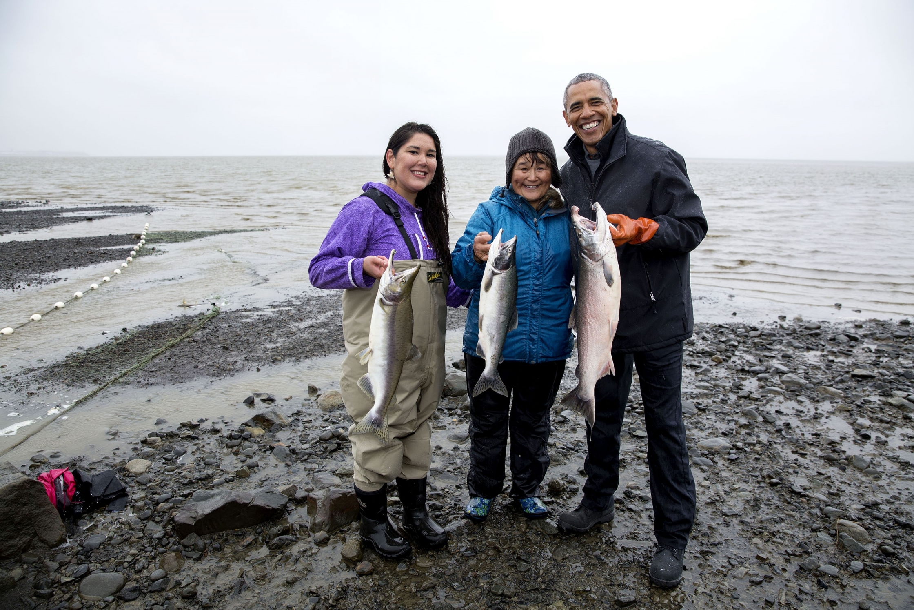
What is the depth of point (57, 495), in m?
3.977
